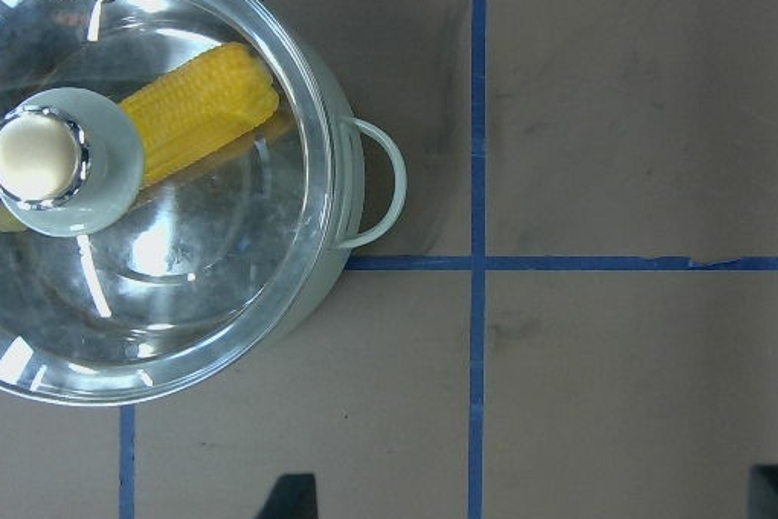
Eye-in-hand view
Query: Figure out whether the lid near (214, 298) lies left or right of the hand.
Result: left
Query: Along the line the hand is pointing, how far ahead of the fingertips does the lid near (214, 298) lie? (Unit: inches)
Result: about 10.6 in
